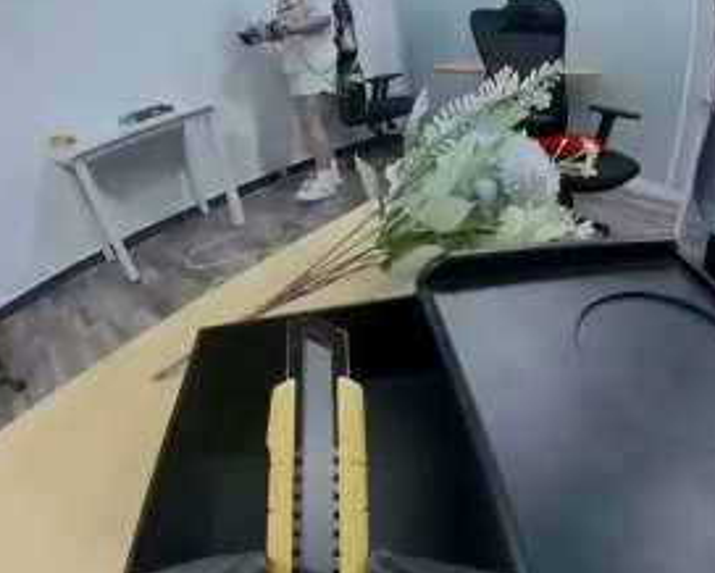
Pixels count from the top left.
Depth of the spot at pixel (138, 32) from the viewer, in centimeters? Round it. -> 198
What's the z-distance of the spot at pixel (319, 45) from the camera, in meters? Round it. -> 2.13
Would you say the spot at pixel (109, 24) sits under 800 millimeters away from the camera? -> Nope.
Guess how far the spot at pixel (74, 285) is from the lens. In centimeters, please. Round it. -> 202
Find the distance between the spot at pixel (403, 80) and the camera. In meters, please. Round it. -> 3.28
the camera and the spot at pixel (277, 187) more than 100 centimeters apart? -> Yep.
